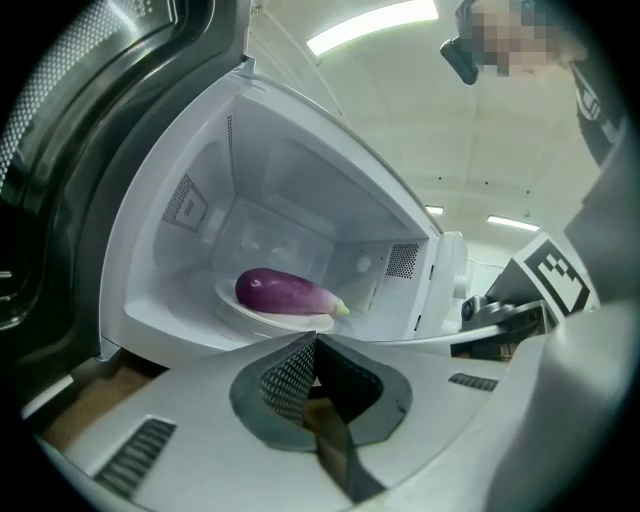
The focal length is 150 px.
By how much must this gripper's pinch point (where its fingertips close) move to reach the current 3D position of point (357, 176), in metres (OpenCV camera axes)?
(0.029, -0.130, 0.026)

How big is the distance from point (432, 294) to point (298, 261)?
0.291 meters

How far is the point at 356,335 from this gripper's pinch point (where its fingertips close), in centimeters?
16.0

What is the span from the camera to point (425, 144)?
2120 mm

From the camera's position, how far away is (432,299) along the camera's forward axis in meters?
0.190

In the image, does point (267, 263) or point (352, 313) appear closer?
point (352, 313)

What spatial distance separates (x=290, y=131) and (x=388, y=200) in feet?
0.392

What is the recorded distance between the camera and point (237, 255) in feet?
1.023

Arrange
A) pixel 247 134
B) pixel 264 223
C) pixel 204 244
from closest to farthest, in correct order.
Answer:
pixel 247 134
pixel 204 244
pixel 264 223

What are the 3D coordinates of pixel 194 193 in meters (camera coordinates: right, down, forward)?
(-0.163, -0.080, 0.155)

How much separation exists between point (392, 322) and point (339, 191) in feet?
0.642

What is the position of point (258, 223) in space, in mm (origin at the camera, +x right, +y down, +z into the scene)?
(-138, -71, 325)

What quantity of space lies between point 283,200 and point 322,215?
0.264 ft

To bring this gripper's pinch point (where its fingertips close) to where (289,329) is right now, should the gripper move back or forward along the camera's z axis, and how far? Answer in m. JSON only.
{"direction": "forward", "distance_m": 0.020}

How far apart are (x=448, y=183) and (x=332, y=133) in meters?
4.133

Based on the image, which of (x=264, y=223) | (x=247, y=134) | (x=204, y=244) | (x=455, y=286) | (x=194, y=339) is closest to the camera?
(x=194, y=339)

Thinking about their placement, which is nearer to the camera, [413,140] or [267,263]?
[267,263]

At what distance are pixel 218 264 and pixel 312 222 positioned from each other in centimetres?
22.9

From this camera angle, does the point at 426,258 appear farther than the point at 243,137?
Yes

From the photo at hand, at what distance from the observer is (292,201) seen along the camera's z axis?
26.7 centimetres

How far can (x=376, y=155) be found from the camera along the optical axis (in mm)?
134

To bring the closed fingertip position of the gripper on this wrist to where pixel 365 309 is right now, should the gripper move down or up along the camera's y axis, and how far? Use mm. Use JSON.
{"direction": "down", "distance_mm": 40}

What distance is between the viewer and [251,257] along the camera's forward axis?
1.070ft

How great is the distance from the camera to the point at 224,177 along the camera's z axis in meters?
0.184

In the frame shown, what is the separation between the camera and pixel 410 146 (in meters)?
2.310

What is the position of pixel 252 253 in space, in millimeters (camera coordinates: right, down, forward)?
(-152, -3, 326)

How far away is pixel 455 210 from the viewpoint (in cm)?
308.8
